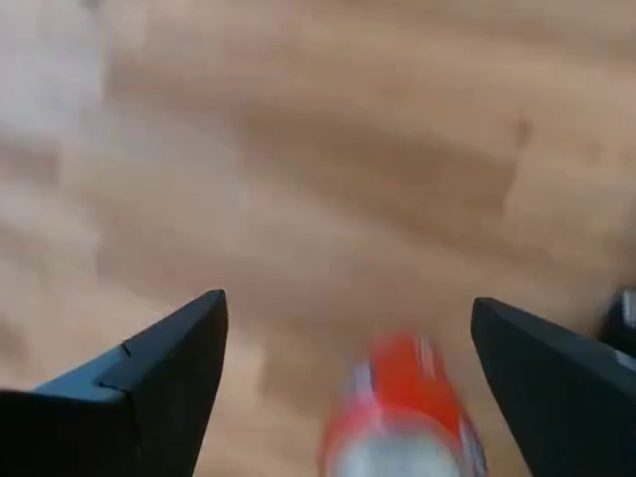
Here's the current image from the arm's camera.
(1) Is it the case that point (265, 423) lies farther from the camera than point (595, 395)? Answer yes or no.
Solution: yes
(2) I'm checking: point (602, 444) further than 13 cm from the camera? Answer yes or no.
Solution: no
(3) distance from camera to point (533, 110)? No need to be exact.
Solution: The camera is 26 cm from point (533, 110).
(4) What is the distance between the camera and point (277, 394)? No need to be exact.
Solution: Close to 29 cm.
(5) How far apart, point to point, are point (452, 337) and point (489, 395)? No need to be exact.
Solution: approx 4 cm
(6) In this picture, how far from the camera is point (452, 337)? No need to be exact.
Solution: Roughly 27 cm from the viewpoint.
(7) please estimate depth for point (489, 395)
No need to be exact.
Solution: I'd say 26 cm.
(8) Straight-line distance, point (533, 110) to point (265, 423)? No need to be exact.
Solution: Roughly 26 cm.
